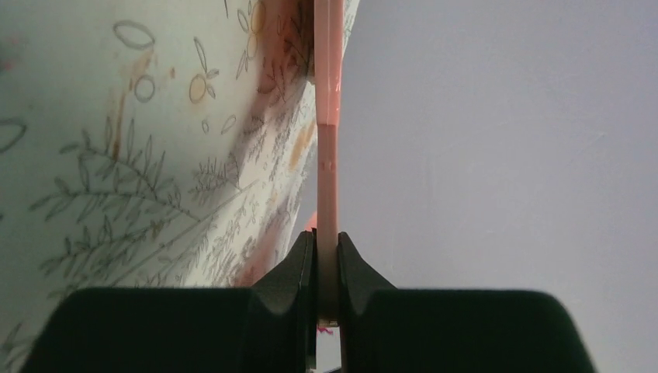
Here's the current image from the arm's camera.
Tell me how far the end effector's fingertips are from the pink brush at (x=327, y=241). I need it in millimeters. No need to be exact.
38 mm
